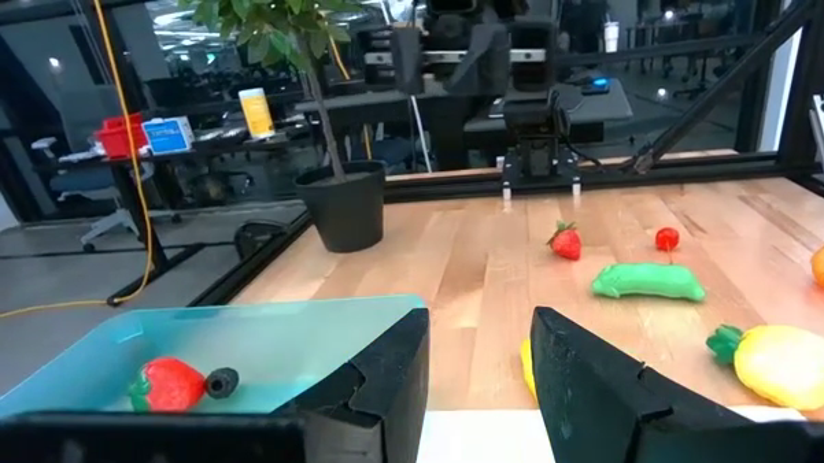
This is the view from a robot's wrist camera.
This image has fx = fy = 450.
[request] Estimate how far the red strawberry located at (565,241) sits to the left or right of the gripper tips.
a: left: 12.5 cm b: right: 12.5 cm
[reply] b
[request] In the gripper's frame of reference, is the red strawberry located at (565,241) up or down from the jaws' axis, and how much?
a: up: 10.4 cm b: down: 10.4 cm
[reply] b
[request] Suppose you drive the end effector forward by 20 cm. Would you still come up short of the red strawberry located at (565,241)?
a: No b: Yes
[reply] b
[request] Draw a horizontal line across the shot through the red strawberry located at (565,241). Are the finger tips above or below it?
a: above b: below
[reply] b
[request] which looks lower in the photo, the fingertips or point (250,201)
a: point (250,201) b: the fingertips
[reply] b
